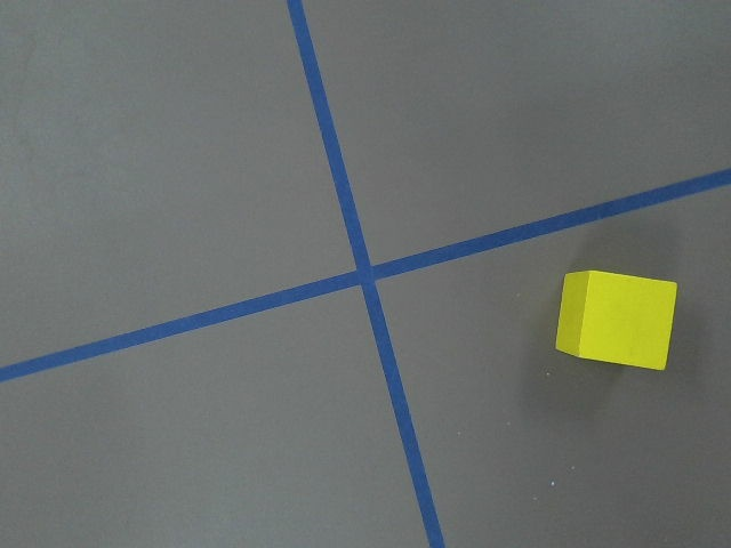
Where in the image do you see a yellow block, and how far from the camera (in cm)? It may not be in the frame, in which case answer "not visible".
(617, 319), 30.2 centimeters
